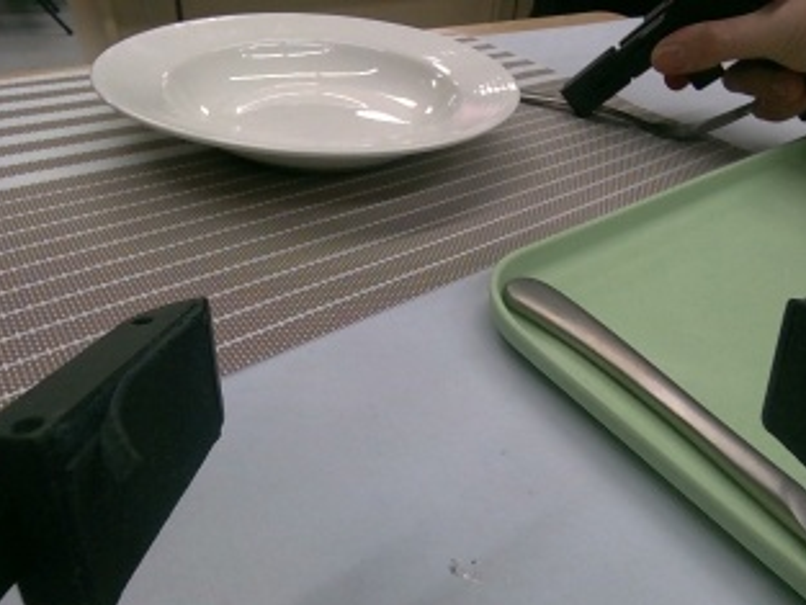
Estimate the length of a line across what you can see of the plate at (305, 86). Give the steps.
Real span ≈ 19.9 cm
Edges: (96, 91), (518, 91)
Span in pixels = 518 - 96 = 422 px
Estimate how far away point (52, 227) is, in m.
0.221
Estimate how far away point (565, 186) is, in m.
0.291
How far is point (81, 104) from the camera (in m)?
0.313
